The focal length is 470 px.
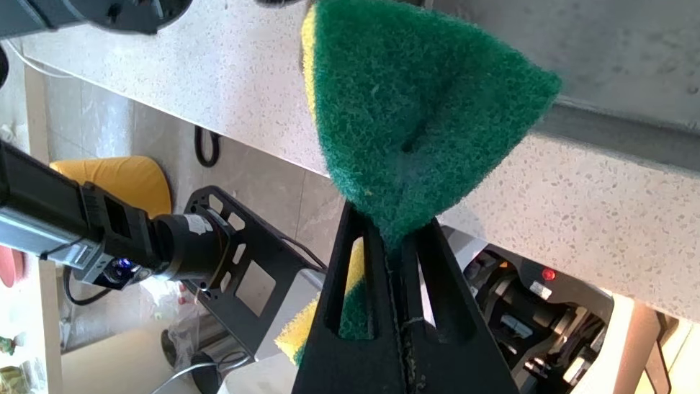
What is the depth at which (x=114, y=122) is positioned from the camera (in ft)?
8.64

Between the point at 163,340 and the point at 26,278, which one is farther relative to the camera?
the point at 163,340

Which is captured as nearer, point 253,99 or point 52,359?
point 253,99

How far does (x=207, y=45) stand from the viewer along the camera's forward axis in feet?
2.00

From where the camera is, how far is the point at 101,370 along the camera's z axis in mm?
1830

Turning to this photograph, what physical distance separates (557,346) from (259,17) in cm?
96.3

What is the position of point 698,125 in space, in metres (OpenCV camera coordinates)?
(0.349, -0.071, 0.471)

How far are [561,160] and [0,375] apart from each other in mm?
1723

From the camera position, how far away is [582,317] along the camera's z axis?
1.06 meters

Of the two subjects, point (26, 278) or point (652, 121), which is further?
point (26, 278)

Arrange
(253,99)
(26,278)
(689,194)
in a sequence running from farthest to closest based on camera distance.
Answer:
(26,278) → (253,99) → (689,194)

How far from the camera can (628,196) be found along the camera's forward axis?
34.1cm

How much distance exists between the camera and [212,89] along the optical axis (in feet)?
2.02

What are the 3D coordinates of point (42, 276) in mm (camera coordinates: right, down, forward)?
(-818, 211, 1199)

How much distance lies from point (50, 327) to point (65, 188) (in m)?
1.05

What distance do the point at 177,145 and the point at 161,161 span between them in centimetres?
17.1

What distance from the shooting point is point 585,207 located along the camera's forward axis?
0.36 metres

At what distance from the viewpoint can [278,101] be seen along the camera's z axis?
0.55 meters

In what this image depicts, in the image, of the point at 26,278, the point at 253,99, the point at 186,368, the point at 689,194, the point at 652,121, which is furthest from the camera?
the point at 186,368

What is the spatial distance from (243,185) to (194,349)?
71.1 centimetres

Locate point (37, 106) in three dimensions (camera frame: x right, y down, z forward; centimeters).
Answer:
(-72.3, -20.9, 106.2)

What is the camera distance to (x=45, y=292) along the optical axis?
1.21m

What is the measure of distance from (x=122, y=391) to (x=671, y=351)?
186.9 centimetres
